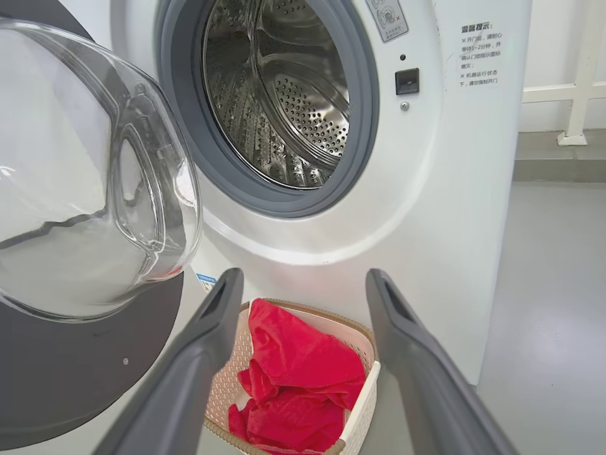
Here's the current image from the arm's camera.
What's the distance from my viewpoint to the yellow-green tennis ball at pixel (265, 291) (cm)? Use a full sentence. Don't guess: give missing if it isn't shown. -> missing
Is there a washing machine in view? Answer yes or no. -> yes
From this vantage point, how far off is point (564, 181) (cm)? Use a full sentence. -> As far as I can tell, point (564, 181) is 98.4 cm from the camera.
